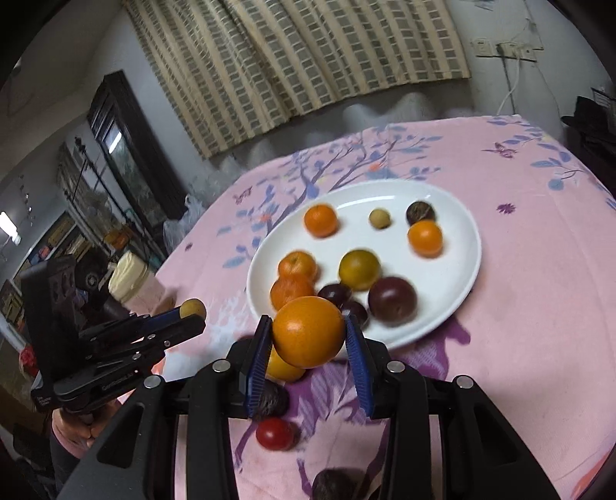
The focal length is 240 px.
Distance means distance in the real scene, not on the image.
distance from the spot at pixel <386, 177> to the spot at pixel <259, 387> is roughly 37.6 centimeters
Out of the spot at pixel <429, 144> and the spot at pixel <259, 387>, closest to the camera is the spot at pixel <259, 387>.
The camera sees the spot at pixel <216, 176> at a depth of 121.0 centimeters.
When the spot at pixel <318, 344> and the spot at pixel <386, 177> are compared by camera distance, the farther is the spot at pixel <386, 177>.
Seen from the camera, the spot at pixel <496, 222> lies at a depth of 20.8 centimeters.
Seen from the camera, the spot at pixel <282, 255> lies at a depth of 31.2 centimeters.
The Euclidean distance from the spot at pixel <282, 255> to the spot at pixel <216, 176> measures 113.0 centimeters.
